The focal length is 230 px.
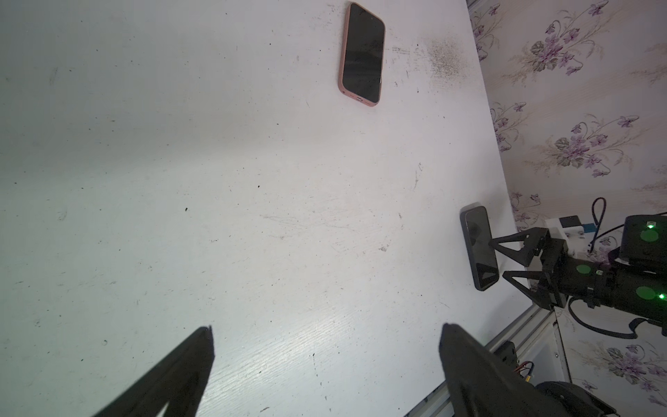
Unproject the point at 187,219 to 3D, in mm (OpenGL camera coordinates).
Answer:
(-150, -13, -248)

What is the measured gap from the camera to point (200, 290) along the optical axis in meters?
0.247

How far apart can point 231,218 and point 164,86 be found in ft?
0.494

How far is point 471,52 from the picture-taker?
0.551 meters

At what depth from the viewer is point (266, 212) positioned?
0.944 feet

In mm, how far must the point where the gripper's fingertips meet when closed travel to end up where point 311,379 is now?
250

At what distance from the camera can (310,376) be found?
291 mm

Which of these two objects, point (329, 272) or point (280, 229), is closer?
point (280, 229)

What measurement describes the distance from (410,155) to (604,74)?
43.0 centimetres

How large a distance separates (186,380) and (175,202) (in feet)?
0.685

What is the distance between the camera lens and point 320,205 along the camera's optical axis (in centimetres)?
32.3

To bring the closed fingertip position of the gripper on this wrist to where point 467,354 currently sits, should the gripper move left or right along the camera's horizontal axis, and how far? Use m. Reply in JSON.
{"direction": "right", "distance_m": 0.048}

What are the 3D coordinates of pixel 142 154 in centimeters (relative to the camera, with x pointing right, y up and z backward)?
(-18.8, 4.9, -23.6)

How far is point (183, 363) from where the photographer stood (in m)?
0.077

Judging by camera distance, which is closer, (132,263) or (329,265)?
(132,263)

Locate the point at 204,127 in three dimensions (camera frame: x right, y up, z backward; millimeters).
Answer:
(-141, 84, -266)

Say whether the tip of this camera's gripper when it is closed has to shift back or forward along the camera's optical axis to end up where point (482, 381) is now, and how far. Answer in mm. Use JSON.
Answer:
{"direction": "back", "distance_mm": 22}

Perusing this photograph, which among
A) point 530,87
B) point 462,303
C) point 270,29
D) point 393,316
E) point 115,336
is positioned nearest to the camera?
point 115,336

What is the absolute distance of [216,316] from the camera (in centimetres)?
25.1

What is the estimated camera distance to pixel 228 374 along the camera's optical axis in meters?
0.251

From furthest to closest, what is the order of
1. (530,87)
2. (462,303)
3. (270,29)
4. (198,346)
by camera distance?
(530,87), (462,303), (270,29), (198,346)

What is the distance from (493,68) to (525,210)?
1.168ft

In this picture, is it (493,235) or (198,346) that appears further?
(493,235)

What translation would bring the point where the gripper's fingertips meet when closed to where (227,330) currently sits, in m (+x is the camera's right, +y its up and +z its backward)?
(-0.110, -0.076, -0.160)

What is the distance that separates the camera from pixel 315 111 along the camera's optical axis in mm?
336

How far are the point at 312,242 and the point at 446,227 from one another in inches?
10.90

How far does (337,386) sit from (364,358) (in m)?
0.049
